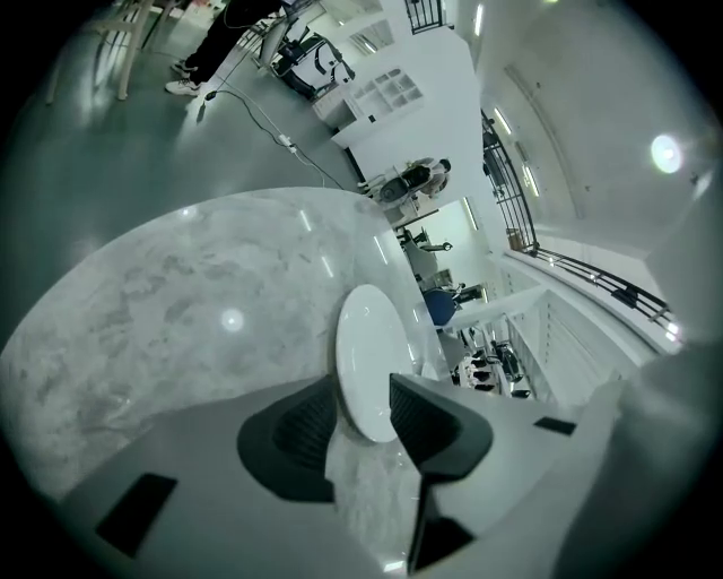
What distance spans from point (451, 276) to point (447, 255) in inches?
29.51

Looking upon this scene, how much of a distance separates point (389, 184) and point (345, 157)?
1.267 m

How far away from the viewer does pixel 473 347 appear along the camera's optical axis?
218.3cm

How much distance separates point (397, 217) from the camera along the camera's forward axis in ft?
8.968

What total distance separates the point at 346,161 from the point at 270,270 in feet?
11.382

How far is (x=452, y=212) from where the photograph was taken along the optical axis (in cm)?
444.2

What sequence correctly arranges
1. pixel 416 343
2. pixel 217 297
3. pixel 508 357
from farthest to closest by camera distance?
pixel 508 357, pixel 416 343, pixel 217 297

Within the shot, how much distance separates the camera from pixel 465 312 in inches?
94.63

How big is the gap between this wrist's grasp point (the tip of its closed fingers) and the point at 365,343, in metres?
0.031

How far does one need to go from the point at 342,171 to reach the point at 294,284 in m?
2.934

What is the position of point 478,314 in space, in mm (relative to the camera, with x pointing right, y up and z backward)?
(1766, -349, -2267)

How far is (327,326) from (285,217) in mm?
83

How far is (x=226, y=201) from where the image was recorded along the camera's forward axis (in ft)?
0.238

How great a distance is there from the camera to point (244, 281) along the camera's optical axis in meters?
0.075

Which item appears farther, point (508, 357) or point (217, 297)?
point (508, 357)

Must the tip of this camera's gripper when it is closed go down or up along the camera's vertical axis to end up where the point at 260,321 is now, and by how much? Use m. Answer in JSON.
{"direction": "up", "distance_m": 0.039}

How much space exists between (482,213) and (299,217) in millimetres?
5241

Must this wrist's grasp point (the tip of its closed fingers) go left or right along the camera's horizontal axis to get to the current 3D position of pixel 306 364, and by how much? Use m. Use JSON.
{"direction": "left", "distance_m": 0.039}

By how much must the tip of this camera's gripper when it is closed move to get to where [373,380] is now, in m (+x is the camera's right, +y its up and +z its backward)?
(0.002, -0.020, -0.021)

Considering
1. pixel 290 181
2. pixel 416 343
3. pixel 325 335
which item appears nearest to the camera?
pixel 325 335

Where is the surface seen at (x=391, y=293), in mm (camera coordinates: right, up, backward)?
(47, -3, -265)

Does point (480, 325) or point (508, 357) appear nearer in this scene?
point (508, 357)

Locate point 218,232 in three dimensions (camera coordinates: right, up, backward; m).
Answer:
(-0.070, 0.029, -0.067)

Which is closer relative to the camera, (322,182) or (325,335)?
(325,335)

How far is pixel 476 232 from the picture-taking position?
4.450 metres

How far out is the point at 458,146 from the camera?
7.292 ft

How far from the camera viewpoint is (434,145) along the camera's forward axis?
2.328 m
